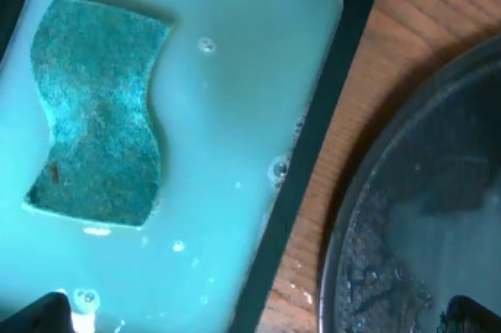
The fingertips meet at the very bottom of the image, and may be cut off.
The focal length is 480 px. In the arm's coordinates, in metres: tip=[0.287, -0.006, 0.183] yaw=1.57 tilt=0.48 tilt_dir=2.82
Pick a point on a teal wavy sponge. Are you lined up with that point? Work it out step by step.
Teal wavy sponge: pixel (98, 108)
Spot straight below the gripper: (203, 209)
Gap right in the image ~ -0.057 m
Gap up in the image ~ 0.056 m
Image right, in the arm's axes = (cos(yaw), sin(yaw)) = (cos(1.57), sin(1.57)) = (0.001, 1.000)
Image up, in the arm's axes = (-sin(yaw), cos(yaw)) = (-1.000, 0.001)
Move = gap right * image right + gap up * image up = -0.057 * (0.001, 1.000) + 0.056 * (-1.000, 0.001) = (-0.056, -0.057) m
Target = tip + move = (0.287, -0.006) + (-0.056, -0.057) = (0.231, -0.063) m
Distance to move = sqrt((-0.056)**2 + (-0.057)**2) = 0.080 m
Lined up (within 0.02 m)? 0.080 >= 0.02, so no
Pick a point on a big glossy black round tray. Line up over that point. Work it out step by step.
Big glossy black round tray: pixel (446, 167)
Spot straight below the gripper: (203, 209)
Gap right in the image ~ 0.153 m
Gap up in the image ~ 0.025 m
Image right, in the arm's axes = (cos(yaw), sin(yaw)) = (cos(1.57), sin(1.57)) = (0.001, 1.000)
Image up, in the arm's axes = (-sin(yaw), cos(yaw)) = (-1.000, 0.001)
Move = gap right * image right + gap up * image up = 0.153 * (0.001, 1.000) + 0.025 * (-1.000, 0.001) = (-0.025, 0.153) m
Target = tip + move = (0.287, -0.006) + (-0.025, 0.153) = (0.262, 0.147) m
Distance to move = sqrt((-0.025)**2 + 0.153**2) = 0.155 m
Lined up already (within 0.02 m)? 0.155 >= 0.02, so no
